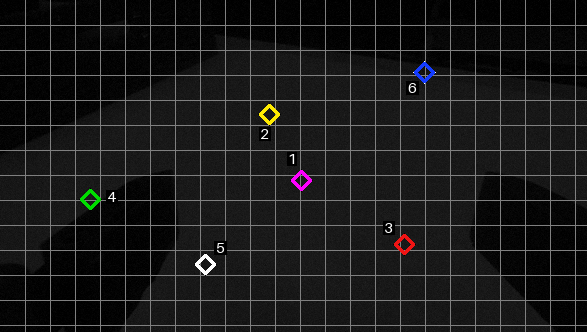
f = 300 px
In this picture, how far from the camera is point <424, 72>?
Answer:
47.4 cm
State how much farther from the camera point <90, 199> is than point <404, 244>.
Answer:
5.3 cm
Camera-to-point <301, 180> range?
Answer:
26.3 cm
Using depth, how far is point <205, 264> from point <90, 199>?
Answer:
13.4 cm
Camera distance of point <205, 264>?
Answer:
20.4 cm
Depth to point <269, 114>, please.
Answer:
35.7 cm
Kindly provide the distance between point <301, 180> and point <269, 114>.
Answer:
12.4 cm
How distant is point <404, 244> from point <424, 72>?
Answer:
35.9 cm
